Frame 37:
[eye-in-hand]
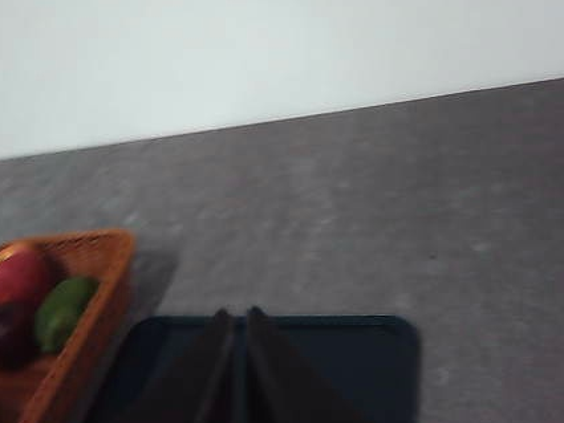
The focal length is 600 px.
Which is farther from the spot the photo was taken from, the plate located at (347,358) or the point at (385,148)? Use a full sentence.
Seen from the camera, of the plate located at (347,358) and the point at (385,148) the further one is the point at (385,148).

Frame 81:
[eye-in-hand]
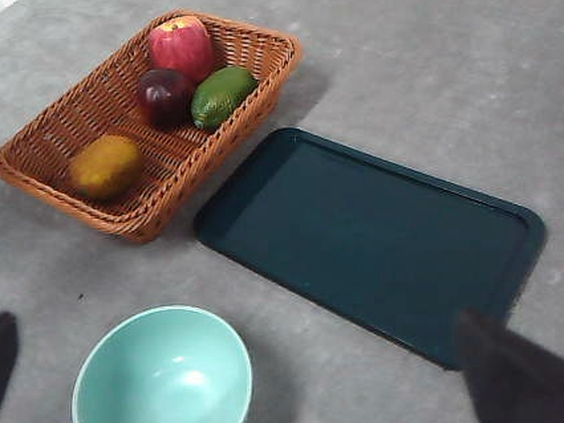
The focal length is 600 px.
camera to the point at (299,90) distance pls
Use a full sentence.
The distance between the lens and the point at (299,90) is 66.1 centimeters.

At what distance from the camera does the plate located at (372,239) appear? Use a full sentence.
The camera is separated from the plate located at (372,239) by 51.7 centimeters.

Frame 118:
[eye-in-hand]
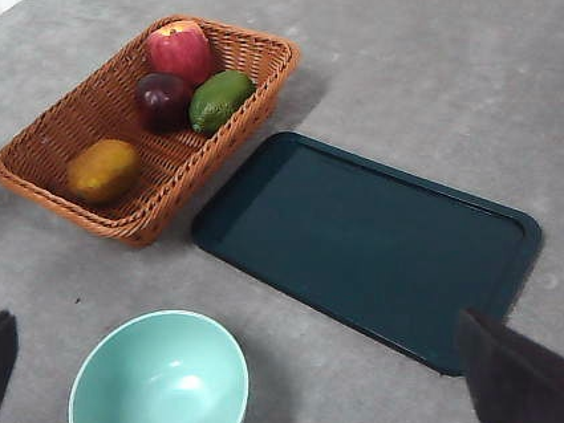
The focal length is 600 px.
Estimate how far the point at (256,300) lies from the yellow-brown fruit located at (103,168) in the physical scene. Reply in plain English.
Straight-line distance, the yellow-brown fruit located at (103,168) to the point at (256,300): 18.8 centimeters.

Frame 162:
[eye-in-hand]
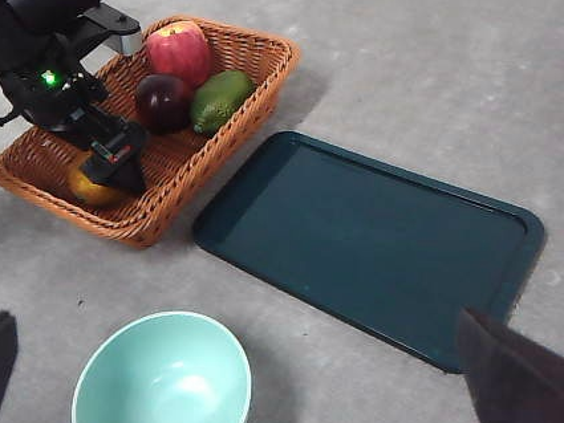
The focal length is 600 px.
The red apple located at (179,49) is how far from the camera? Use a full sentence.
The z-distance from the camera to the red apple located at (179,49) is 62.2 centimeters.

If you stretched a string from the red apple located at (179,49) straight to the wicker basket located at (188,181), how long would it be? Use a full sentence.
Measured point to point, the red apple located at (179,49) and the wicker basket located at (188,181) are 18.3 centimeters apart.

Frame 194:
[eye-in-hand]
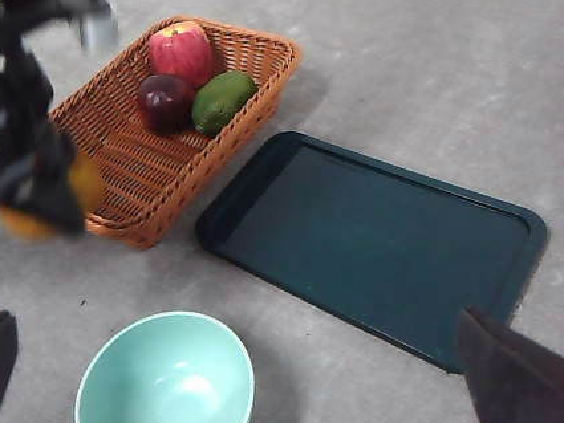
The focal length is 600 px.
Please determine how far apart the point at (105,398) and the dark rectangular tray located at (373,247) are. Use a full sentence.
The real-world distance between the point at (105,398) and the dark rectangular tray located at (373,247) is approximately 24.4 centimeters.

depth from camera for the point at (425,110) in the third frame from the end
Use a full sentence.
The point at (425,110) in the third frame from the end lies at roughly 62.5 centimeters from the camera.

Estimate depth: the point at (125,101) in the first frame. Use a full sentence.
The depth at the point at (125,101) in the first frame is 87.4 centimeters.

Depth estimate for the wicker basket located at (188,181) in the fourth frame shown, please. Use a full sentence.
Along the camera's viewing axis, the wicker basket located at (188,181) in the fourth frame shown is 51.4 centimeters out.

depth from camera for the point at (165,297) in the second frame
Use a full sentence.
Judging by eye, the point at (165,297) in the second frame is 50.5 centimeters from the camera.

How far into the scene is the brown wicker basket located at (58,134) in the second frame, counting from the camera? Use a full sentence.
The brown wicker basket located at (58,134) in the second frame is at a depth of 59.2 centimeters.

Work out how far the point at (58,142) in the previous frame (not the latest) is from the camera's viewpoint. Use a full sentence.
Judging by eye, the point at (58,142) in the previous frame (not the latest) is 59.5 centimeters from the camera.

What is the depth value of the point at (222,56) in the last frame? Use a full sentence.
The camera is separated from the point at (222,56) in the last frame by 66.9 centimeters.

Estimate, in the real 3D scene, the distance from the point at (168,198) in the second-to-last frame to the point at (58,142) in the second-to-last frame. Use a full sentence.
The estimated distance from the point at (58,142) in the second-to-last frame to the point at (168,198) in the second-to-last frame is 17.2 centimeters.

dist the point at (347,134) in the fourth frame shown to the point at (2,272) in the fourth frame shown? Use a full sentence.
In the real scene, the point at (347,134) in the fourth frame shown and the point at (2,272) in the fourth frame shown are separated by 35.9 centimeters, point to point.

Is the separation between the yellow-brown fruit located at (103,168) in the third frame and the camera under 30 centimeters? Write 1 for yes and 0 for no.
0

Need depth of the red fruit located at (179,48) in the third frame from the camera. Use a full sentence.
Relative to the camera, the red fruit located at (179,48) in the third frame sits at a depth of 62.3 centimeters.

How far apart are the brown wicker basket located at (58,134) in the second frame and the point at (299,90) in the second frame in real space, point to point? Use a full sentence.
The real-world distance between the brown wicker basket located at (58,134) in the second frame and the point at (299,90) in the second frame is approximately 26.1 centimeters.

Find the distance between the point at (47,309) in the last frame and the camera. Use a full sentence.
The point at (47,309) in the last frame sits 51.3 centimeters from the camera.

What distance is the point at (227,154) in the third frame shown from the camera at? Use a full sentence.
The point at (227,154) in the third frame shown has a depth from the camera of 59.5 centimeters.

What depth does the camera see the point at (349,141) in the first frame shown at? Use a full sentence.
The z-distance from the camera to the point at (349,141) in the first frame shown is 73.5 centimeters.

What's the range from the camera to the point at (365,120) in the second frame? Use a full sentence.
The z-distance from the camera to the point at (365,120) in the second frame is 61.9 centimeters.

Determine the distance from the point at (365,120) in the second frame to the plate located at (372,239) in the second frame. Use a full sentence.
The distance of the point at (365,120) in the second frame from the plate located at (372,239) in the second frame is about 15.6 centimeters.

